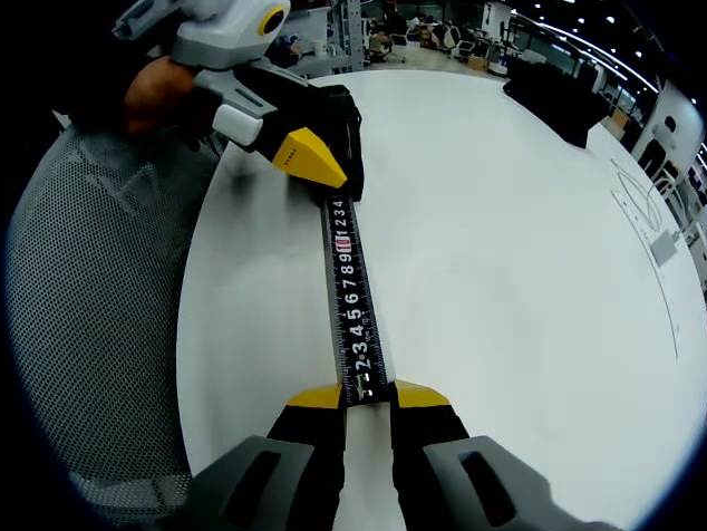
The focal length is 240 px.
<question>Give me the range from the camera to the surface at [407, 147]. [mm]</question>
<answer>228 millimetres</answer>
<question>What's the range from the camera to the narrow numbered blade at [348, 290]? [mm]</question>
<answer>138 millimetres</answer>
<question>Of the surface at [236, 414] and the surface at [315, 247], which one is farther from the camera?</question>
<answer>the surface at [315, 247]</answer>
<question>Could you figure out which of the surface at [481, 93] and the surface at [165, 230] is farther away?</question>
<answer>the surface at [481, 93]</answer>
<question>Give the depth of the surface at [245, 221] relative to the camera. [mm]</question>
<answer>194 millimetres</answer>
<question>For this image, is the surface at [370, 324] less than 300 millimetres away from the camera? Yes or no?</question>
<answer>yes</answer>
